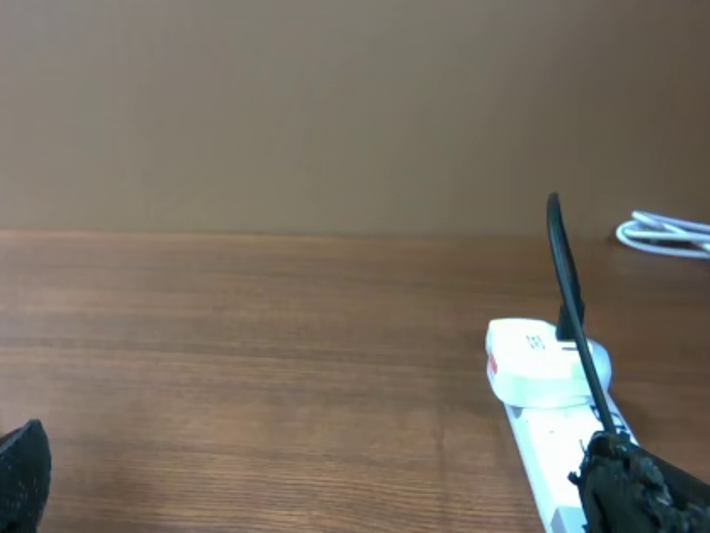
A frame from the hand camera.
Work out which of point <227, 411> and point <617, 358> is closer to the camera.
point <227, 411>
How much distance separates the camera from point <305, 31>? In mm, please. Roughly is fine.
538 millimetres
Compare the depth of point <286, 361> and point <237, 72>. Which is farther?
point <237, 72>
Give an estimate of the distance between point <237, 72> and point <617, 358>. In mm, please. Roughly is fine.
435 millimetres
